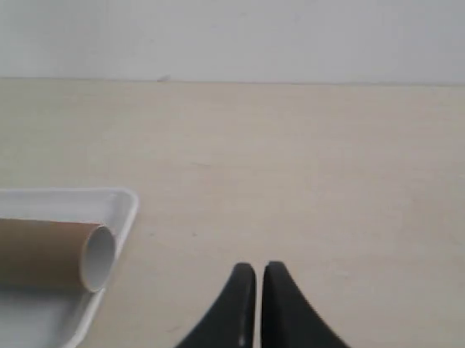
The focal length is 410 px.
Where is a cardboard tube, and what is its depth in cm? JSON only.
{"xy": [45, 254], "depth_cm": 30.5}
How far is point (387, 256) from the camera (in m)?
0.355
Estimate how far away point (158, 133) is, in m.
0.549
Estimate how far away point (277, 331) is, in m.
0.082
